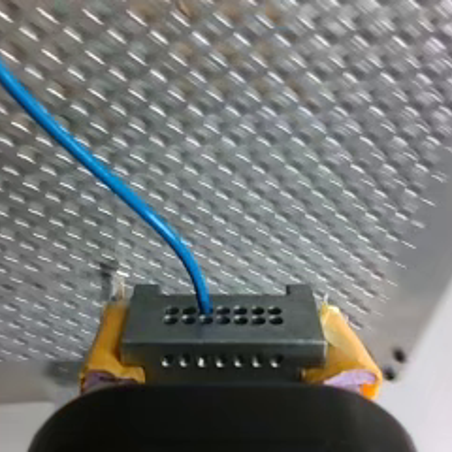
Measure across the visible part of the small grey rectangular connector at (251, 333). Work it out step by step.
Real size ≈ 4.0 cm
Endpoints: (123, 333), (321, 333)
Size in pixels = 321 - 123 = 198 px
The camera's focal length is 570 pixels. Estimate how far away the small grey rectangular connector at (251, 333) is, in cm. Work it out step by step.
Distance from the camera = focal length × real size / size in pixels = 570 × 4.0 / 198 = 11.5 cm
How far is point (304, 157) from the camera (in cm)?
33.3
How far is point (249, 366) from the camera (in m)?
0.115
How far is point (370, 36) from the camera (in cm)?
28.4
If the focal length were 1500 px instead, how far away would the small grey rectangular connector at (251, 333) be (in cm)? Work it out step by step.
Distance from the camera = focal length × real size / size in pixels = 1500 × 4.0 / 198 = 30.3 cm
